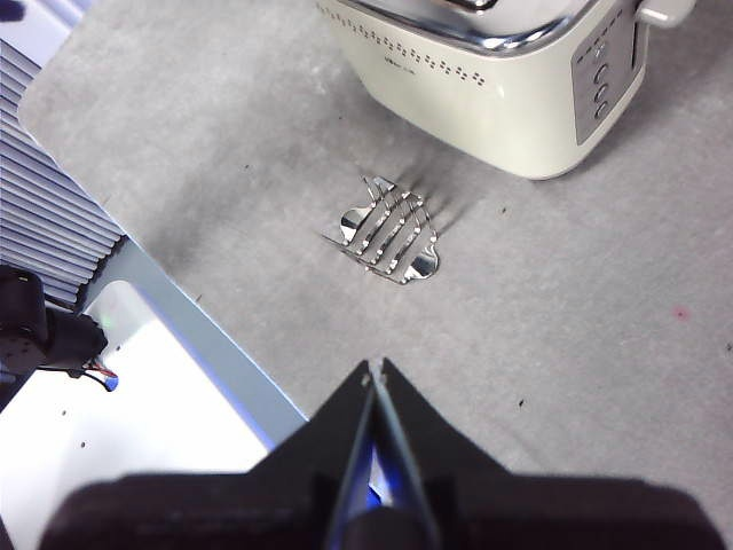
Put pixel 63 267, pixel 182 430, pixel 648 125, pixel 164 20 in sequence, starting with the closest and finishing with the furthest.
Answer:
pixel 648 125
pixel 182 430
pixel 164 20
pixel 63 267

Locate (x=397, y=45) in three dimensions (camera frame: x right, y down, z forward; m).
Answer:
(0.016, -0.159, 0.362)

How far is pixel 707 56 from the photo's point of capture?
16.70 inches

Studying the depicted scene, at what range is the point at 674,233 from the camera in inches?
15.49

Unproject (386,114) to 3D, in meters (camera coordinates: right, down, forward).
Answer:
(0.011, -0.164, 0.532)

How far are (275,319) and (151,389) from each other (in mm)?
183

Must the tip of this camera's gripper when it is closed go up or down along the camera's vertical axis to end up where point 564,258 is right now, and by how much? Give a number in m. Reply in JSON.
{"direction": "up", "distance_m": 0.042}

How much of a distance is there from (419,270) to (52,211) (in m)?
1.354

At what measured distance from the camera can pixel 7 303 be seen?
19.79 inches

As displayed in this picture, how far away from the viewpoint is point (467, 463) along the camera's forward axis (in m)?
0.082

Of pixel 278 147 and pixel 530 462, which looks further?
pixel 278 147

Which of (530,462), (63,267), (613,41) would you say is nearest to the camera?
(613,41)

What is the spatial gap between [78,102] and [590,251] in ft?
2.351

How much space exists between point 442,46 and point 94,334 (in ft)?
1.733

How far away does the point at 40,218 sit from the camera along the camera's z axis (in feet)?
4.655

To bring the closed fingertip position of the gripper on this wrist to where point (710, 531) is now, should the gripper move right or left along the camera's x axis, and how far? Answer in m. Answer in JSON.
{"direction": "right", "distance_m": 0.034}

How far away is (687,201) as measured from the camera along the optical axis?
1.301 feet

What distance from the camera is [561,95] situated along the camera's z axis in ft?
1.089

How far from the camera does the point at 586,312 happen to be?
40.0 centimetres

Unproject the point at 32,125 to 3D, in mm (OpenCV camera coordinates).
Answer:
(-508, -219, 766)

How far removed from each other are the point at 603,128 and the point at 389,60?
17.4cm

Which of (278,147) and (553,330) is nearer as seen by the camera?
(553,330)

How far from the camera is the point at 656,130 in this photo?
42.2cm

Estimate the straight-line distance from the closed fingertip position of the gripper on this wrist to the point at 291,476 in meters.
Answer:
0.051

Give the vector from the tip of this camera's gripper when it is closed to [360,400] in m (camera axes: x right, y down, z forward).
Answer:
(-0.004, -0.004, -0.019)

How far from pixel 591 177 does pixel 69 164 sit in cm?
65.6

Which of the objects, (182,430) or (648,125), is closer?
(648,125)
